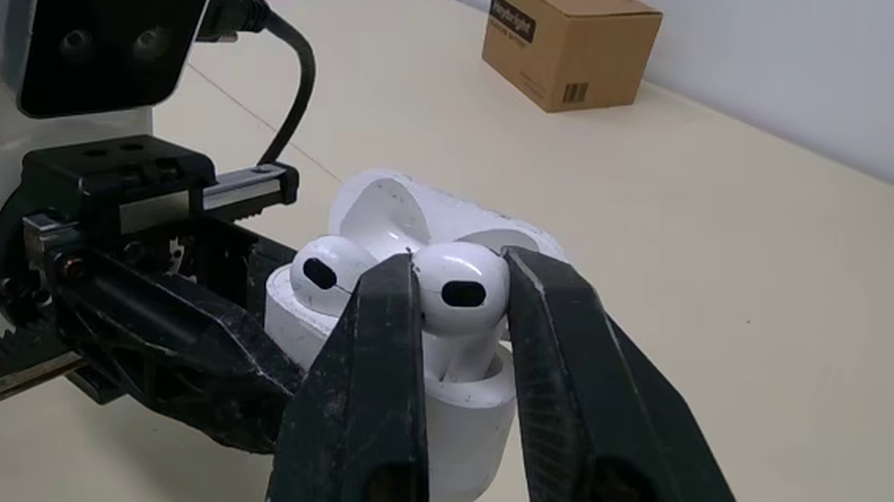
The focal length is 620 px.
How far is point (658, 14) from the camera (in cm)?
54.3
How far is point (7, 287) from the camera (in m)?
0.148
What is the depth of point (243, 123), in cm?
47.7
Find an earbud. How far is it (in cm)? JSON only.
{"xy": [325, 271], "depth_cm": 10.8}
